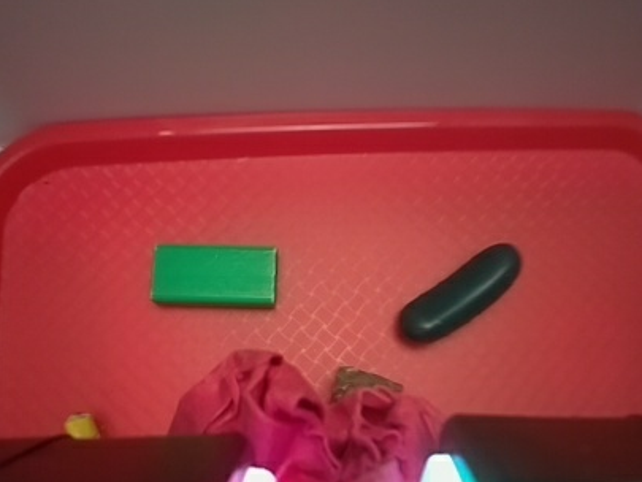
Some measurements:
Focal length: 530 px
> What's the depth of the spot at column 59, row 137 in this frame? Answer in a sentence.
It's 11.0 inches away.
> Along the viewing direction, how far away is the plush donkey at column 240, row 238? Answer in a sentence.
The camera can't see the plush donkey from here.
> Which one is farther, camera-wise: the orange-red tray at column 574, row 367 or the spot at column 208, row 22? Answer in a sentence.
That would be the orange-red tray at column 574, row 367.
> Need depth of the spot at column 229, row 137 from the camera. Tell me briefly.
Estimated at 11.3 inches.
